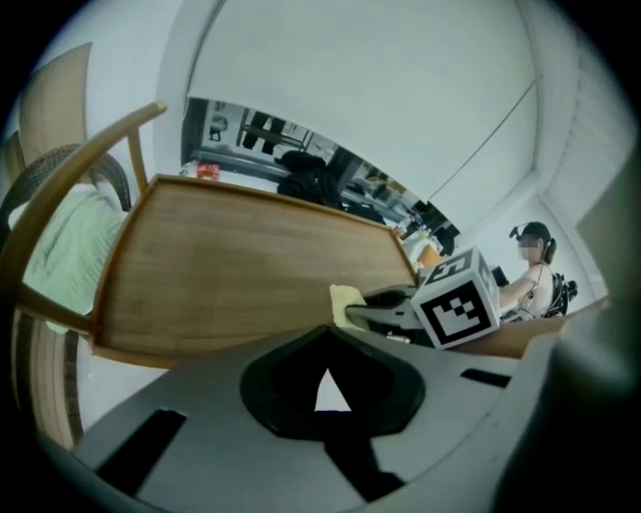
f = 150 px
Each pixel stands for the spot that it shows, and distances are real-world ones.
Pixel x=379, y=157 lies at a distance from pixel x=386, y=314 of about 90 centimetres.
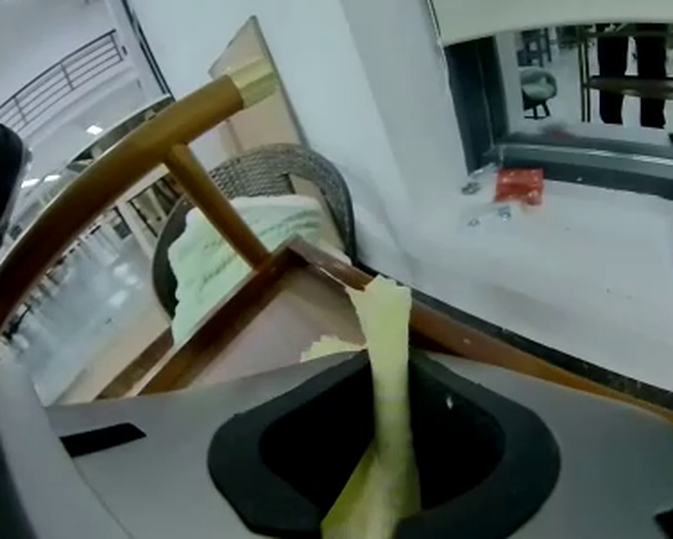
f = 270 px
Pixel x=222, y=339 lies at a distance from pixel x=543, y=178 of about 70 centimetres.
